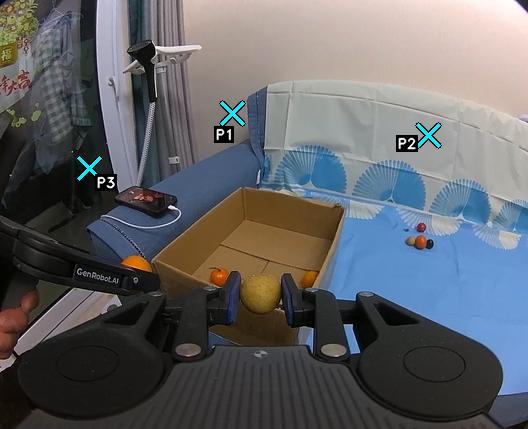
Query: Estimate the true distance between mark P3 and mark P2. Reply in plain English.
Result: The distance is about 1.92 m.
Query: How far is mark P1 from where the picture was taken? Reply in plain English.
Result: Its depth is about 1.12 m.
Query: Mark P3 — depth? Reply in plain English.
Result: The camera is 1.39 m from mark P3.
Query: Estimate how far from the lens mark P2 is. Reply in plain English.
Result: Its depth is about 0.67 m.
